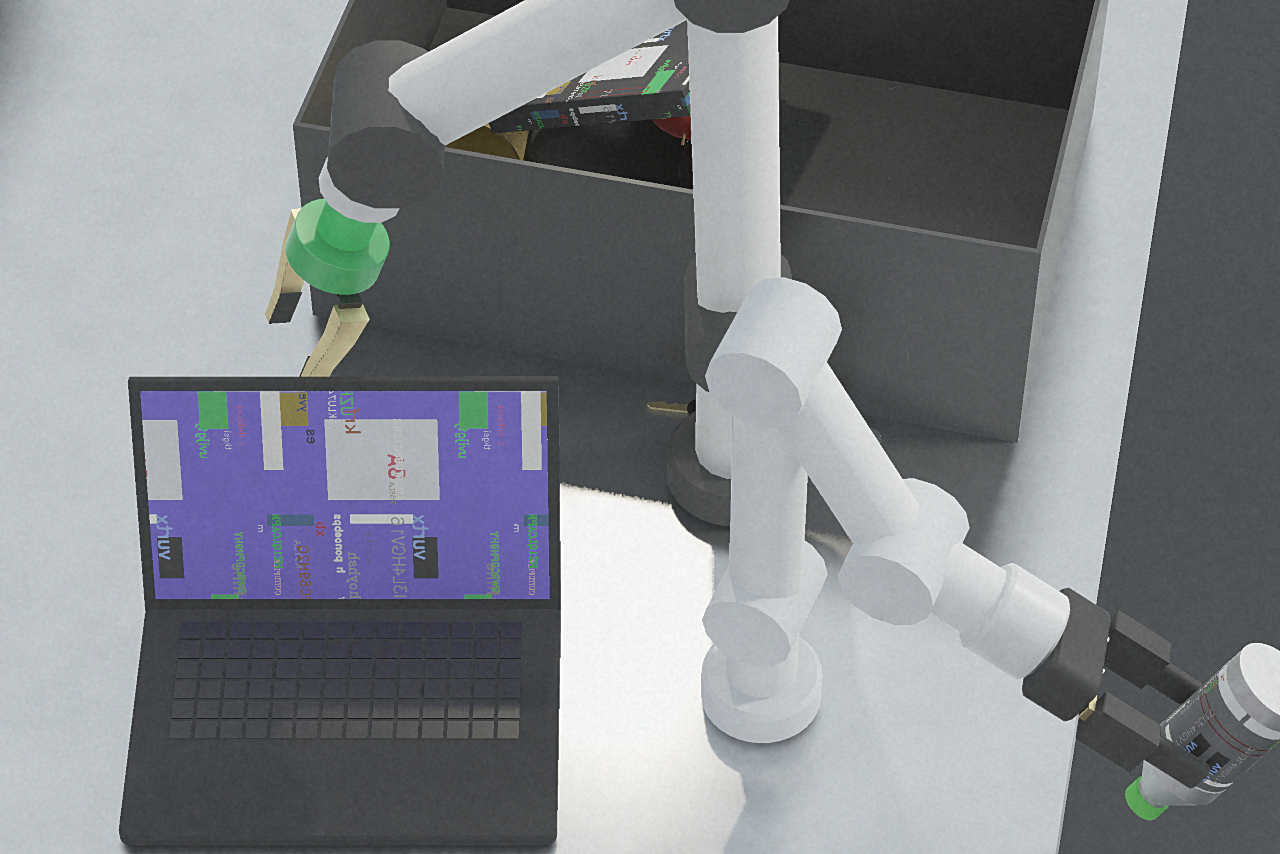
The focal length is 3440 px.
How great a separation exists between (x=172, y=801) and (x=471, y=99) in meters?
0.571

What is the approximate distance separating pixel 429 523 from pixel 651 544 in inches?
7.68

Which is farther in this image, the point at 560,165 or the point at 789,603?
the point at 560,165

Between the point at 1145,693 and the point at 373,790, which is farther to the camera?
the point at 1145,693

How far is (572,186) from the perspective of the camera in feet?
8.861

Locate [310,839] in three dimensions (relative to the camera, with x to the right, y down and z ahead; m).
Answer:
(-0.242, 0.303, 2.528)

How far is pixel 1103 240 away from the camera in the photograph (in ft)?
9.673

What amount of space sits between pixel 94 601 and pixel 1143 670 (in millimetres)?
820

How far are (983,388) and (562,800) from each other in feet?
1.625

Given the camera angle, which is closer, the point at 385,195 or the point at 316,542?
the point at 385,195

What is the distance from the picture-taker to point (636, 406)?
2823 mm

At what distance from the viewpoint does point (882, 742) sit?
2598mm

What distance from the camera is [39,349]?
2.866 meters

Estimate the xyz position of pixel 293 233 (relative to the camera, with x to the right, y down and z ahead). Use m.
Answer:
(-0.258, -0.144, 2.555)

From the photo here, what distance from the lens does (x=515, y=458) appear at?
102.66 inches

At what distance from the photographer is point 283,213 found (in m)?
2.971

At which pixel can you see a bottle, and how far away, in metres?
(1218,732), 2.402 metres

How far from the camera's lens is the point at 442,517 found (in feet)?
8.631
